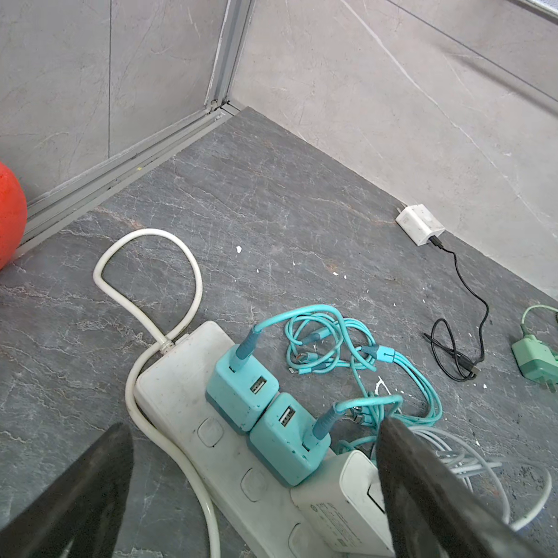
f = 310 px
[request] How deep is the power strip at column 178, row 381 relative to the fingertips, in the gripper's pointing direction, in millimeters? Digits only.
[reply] 106
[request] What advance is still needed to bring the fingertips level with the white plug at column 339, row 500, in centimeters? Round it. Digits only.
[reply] 3
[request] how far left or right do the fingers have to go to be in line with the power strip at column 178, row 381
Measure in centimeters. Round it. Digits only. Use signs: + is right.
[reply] -5
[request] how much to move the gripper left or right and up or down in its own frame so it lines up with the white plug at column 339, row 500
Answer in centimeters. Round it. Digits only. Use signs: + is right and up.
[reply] 5, -9
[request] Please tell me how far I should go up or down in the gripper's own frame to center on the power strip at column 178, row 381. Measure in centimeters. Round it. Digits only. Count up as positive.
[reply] -8
